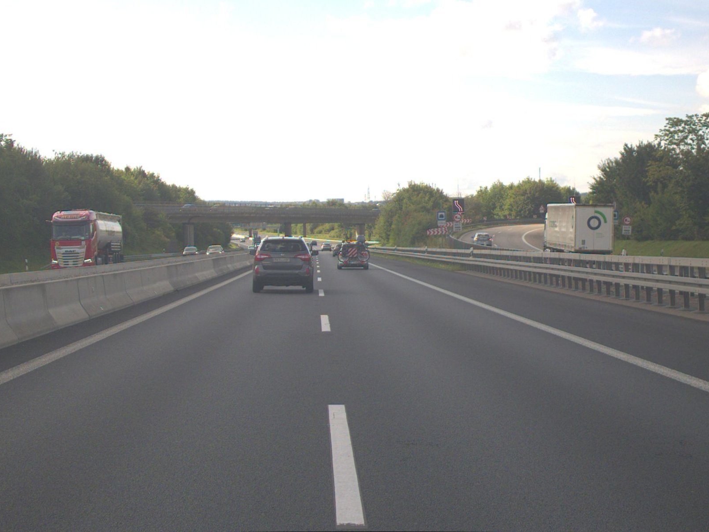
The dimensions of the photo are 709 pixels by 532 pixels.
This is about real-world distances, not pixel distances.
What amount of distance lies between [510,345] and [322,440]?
1090cm

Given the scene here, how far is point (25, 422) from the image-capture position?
12.9 meters

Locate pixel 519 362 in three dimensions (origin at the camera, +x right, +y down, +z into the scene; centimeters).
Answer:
(207, 121, 1912)

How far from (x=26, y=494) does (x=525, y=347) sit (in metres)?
13.5

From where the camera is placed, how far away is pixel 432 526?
817 cm

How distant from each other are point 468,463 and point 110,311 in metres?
20.7

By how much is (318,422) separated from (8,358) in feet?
24.8

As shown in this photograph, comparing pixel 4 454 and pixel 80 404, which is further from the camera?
pixel 80 404

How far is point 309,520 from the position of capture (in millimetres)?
8397

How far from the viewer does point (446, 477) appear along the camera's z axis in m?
9.83

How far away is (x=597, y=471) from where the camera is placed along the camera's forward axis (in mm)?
10174

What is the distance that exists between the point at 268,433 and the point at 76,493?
3081mm

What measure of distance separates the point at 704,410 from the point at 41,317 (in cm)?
1280

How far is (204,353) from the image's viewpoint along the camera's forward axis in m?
20.3

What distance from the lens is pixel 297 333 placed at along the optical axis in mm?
24914

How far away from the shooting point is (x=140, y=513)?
28.2ft

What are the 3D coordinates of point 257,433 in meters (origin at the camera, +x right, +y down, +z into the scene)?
(-0.77, 1.32, 12.07)

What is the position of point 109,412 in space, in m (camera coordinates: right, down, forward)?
(-2.17, 1.28, 13.41)

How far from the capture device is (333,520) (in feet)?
27.4

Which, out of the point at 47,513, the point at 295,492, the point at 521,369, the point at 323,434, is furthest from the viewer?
the point at 521,369

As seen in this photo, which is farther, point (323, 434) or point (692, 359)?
point (692, 359)

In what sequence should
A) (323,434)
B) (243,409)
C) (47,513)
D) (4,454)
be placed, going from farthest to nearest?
(243,409) → (323,434) → (4,454) → (47,513)

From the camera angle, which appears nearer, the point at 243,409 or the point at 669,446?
the point at 669,446
